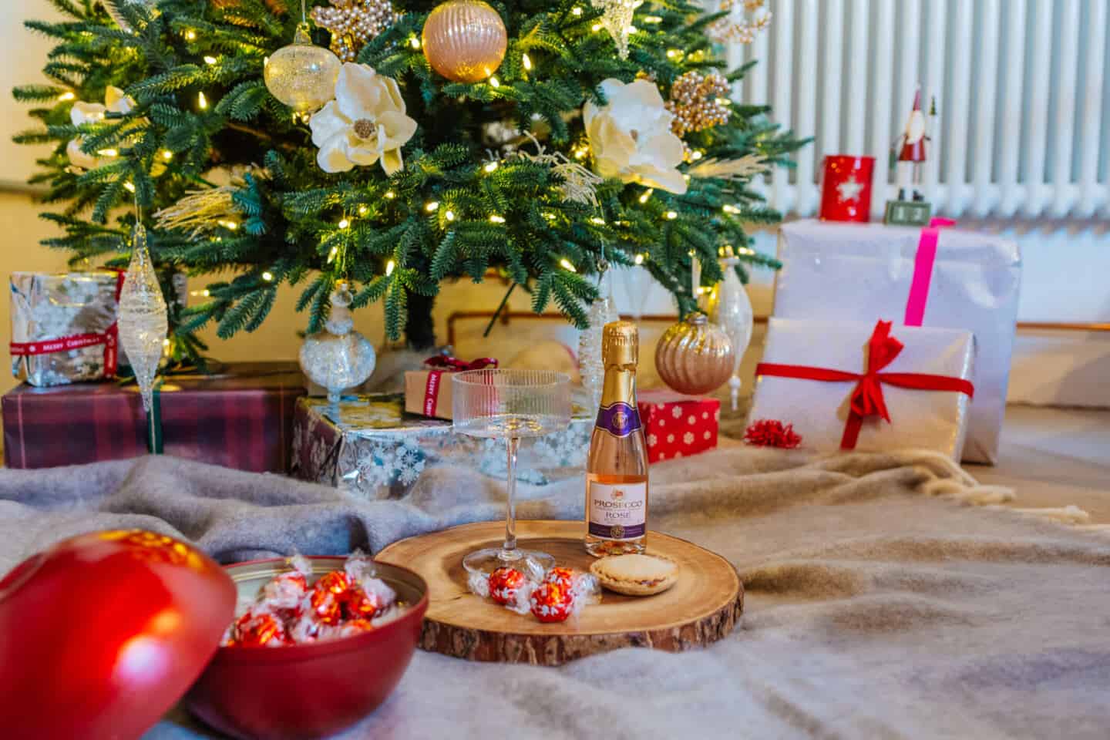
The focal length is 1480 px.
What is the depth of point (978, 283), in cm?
182.1
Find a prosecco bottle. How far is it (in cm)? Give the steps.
Position in the image: (617, 454)
Edge pixels: (615, 553), (622, 321)
Size in pixels = √((622 − 615)² + (553 − 321)²) = 232 px
Physical size ≈ 20.3 cm
Distance = focal length × physical size / size in pixels = 1480 × 20.3 / 232 = 129.5 cm
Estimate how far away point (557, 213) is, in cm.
155.5
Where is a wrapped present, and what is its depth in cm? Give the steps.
Position in the image: (416, 447)
Edge pixels: (294, 442), (585, 454)
Size in pixels = √((585 − 294)² + (454 − 442)²) = 291 px
Physical size ≈ 30.1 cm
Distance = focal length × physical size / size in pixels = 1480 × 30.1 / 291 = 153.1 cm
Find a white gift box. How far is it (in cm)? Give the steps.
Position in the image: (885, 294)
Edge pixels: (781, 230), (1011, 348)
Size in pixels = √((1011 − 781)² + (348 − 230)²) = 259 px
Physical size ≈ 32.4 cm
Distance = focal length × physical size / size in pixels = 1480 × 32.4 / 259 = 185.1 cm
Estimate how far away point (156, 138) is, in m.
1.558
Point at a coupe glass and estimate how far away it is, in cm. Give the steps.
Position in the image: (511, 424)
Edge pixels: (509, 566), (511, 371)
Size in pixels = √((511 − 509)² + (566 − 371)²) = 195 px
Physical size ≈ 17.2 cm
Distance = focal length × physical size / size in pixels = 1480 × 17.2 / 195 = 130.5 cm
